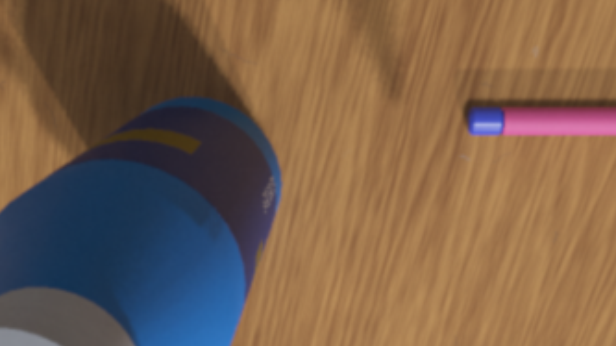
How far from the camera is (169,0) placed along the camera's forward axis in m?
0.20

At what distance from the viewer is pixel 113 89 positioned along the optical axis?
207mm

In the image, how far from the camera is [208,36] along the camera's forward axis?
200 millimetres

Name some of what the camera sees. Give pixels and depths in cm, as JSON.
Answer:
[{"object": "bottle", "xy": [102, 298], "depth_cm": 11.0}]

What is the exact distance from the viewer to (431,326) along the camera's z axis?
22.1 centimetres

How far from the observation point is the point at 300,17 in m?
0.20

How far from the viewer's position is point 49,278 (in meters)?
0.11

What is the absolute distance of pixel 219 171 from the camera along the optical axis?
15.5 cm
